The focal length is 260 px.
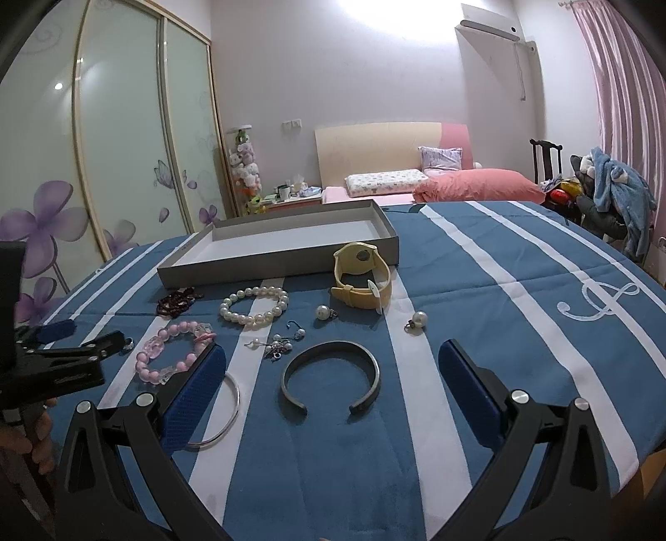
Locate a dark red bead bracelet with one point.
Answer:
[179, 300]

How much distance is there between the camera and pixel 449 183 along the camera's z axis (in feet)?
3.809

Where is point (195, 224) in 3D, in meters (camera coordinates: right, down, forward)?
(-0.969, -0.322, 1.613)

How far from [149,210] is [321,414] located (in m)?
1.492

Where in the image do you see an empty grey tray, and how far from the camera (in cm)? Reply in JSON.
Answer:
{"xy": [271, 266], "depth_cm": 29.5}

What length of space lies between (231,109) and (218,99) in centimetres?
18.7

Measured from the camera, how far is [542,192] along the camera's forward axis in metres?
1.017

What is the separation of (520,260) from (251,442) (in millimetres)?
344

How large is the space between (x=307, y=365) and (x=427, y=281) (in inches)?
6.02

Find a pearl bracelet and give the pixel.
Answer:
(254, 319)

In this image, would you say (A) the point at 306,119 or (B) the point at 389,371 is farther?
(A) the point at 306,119

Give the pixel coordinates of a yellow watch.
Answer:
(362,283)

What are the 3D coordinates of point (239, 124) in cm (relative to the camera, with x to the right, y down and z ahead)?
(-86.9, -135.4, 199.7)

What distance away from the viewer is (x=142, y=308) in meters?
0.277

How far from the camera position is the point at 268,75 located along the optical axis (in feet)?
5.898

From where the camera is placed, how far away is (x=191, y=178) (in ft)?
5.146

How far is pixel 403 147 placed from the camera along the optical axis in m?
2.061

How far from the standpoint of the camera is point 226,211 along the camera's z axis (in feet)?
7.091

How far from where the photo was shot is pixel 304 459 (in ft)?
0.375

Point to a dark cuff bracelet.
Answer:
(291,366)

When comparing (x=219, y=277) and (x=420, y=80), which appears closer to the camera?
(x=219, y=277)

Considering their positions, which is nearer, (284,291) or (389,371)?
(389,371)
